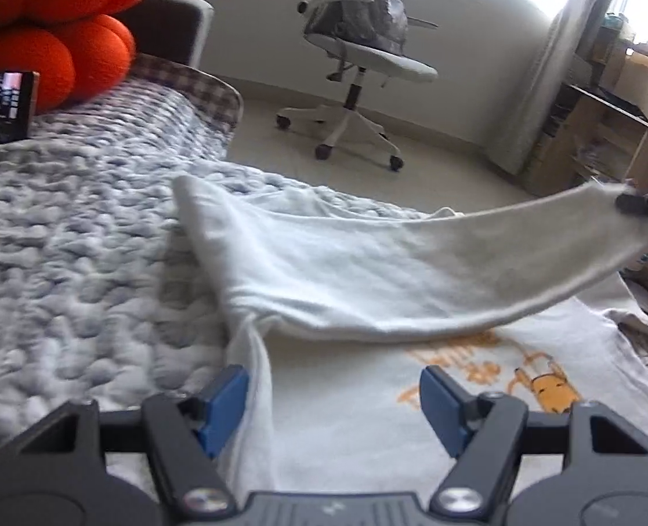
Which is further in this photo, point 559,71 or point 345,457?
point 559,71

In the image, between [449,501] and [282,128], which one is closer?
[449,501]

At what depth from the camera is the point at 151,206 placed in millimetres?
282

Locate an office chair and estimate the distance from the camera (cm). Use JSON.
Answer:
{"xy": [361, 43], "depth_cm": 154.6}

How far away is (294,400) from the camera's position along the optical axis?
181mm

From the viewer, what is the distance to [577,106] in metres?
2.063

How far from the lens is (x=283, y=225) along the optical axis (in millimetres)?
255

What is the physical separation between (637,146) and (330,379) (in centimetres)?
232.0

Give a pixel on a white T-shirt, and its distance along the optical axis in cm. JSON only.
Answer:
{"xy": [378, 374], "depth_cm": 21.3}

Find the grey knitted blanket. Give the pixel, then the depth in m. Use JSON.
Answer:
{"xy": [18, 258], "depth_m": 0.220}

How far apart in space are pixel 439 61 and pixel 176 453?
2501 mm

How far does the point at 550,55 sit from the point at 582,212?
91.81 inches

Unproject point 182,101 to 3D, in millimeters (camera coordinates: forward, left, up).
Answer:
(620, 221, 251)

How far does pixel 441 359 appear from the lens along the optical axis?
9.38 inches

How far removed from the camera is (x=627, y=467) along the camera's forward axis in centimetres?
6.0

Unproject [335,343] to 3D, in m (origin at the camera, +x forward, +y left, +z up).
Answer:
(0.221, -0.006, -0.041)

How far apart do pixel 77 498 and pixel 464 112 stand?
2652 mm

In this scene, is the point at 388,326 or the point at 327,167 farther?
the point at 327,167

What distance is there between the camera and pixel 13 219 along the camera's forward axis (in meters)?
0.246

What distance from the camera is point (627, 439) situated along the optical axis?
0.069m
